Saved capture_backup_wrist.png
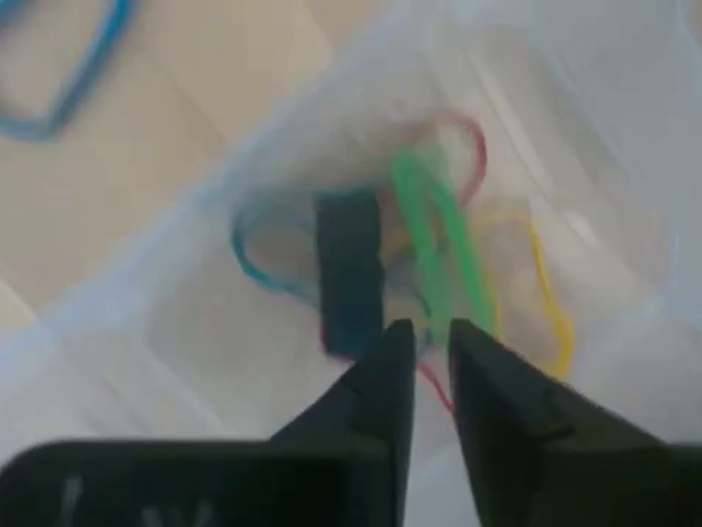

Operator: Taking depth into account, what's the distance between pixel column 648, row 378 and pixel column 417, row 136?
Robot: approx. 12.5 cm
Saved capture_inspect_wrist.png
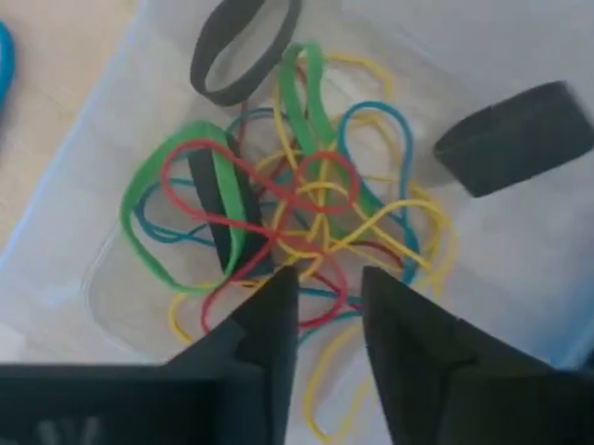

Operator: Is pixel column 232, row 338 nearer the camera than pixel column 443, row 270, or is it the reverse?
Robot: pixel column 232, row 338
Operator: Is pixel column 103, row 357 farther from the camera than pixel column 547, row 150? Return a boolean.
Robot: true
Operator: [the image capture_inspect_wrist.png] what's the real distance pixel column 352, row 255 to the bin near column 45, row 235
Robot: approx. 13.3 cm
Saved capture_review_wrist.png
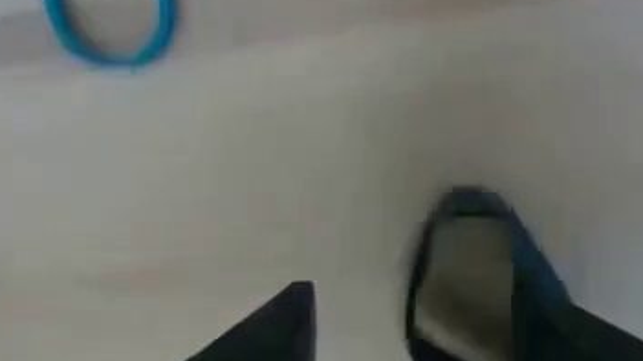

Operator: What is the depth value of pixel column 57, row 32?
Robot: approx. 12.6 cm
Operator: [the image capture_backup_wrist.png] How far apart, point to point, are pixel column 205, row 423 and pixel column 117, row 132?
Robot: approx. 10.9 cm
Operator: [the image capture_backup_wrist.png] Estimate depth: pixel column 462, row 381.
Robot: approx. 8.9 cm
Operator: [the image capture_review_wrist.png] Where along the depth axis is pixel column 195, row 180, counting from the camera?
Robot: approx. 13.1 cm
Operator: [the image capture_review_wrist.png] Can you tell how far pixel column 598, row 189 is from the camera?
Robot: approx. 11.4 cm
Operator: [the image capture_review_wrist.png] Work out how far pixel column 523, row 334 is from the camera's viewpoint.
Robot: approx. 9.6 cm
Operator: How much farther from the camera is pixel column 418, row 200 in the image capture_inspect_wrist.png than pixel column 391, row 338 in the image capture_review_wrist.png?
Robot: 3.6 cm
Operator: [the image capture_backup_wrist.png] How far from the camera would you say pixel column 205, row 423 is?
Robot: approx. 18.5 cm
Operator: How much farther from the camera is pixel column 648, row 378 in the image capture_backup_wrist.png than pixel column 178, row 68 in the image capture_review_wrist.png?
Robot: 4.4 cm
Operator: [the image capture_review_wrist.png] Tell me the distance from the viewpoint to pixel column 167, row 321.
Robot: approx. 14.2 cm
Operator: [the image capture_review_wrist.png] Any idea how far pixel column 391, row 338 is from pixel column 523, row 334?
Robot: approx. 4.1 cm
